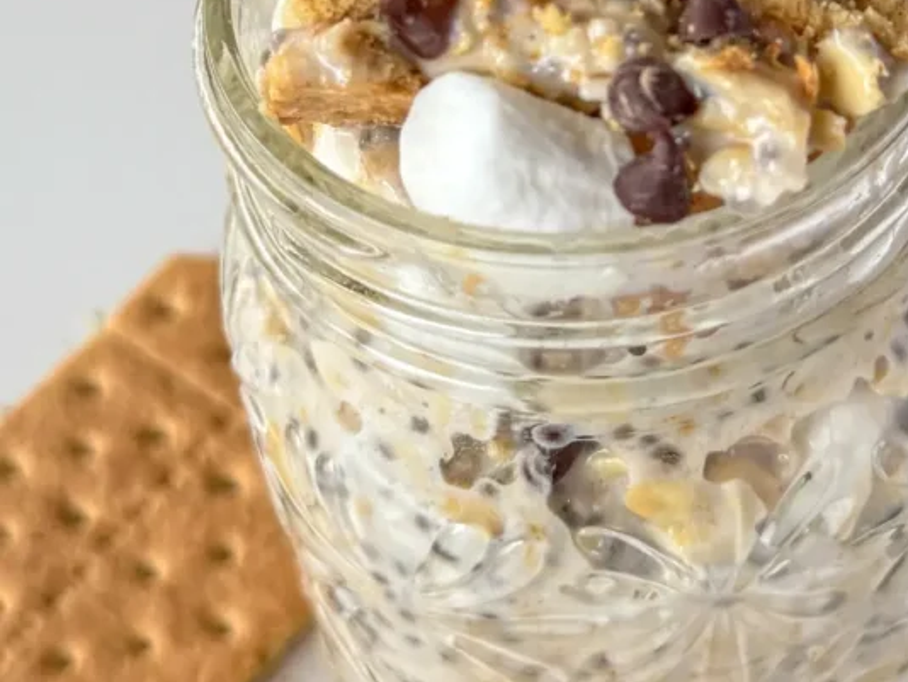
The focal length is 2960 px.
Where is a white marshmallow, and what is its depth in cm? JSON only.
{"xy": [509, 159], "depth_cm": 25.5}
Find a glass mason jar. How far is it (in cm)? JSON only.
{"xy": [633, 482], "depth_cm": 29.0}
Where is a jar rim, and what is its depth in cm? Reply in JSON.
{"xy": [538, 249], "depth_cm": 26.2}
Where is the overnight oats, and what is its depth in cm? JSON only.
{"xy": [614, 264], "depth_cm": 26.3}
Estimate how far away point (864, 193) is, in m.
0.274
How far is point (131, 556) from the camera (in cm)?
37.4
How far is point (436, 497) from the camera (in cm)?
29.7
